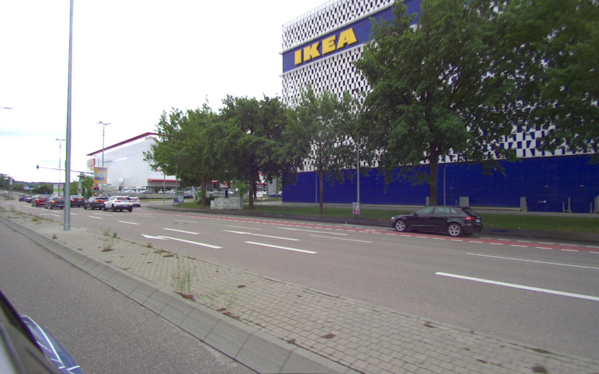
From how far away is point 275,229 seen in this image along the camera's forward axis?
52.7ft

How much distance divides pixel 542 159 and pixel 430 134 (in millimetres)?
19071

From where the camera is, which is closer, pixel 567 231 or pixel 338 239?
pixel 338 239

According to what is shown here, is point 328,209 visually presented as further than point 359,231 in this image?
Yes

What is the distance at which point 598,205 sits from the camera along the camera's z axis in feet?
85.4

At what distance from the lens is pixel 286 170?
110 ft

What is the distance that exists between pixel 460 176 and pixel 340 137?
547 inches

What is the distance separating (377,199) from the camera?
39779 millimetres

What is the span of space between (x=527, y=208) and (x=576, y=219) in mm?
9408

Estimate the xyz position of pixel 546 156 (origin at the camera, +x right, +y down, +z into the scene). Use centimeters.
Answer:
(2300, -258, 2848)

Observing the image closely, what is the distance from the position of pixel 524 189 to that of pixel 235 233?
29.2m

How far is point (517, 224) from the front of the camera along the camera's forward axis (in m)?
19.5

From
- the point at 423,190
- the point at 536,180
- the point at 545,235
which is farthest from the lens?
the point at 423,190

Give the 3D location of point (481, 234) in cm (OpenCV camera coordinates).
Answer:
(791, 201, 1319)

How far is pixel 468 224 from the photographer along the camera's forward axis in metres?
13.5

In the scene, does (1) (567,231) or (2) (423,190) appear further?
(2) (423,190)

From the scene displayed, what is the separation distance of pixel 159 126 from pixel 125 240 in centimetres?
3344

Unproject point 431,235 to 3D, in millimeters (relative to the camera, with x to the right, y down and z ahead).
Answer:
(6471, 2276, 14693)

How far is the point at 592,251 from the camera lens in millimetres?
10213

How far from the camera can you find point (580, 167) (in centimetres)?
2692

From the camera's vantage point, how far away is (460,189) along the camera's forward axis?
33.3 m

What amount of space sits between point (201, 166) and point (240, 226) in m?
24.5

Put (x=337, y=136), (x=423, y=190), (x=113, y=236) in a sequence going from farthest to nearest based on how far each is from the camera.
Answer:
(x=423, y=190)
(x=337, y=136)
(x=113, y=236)
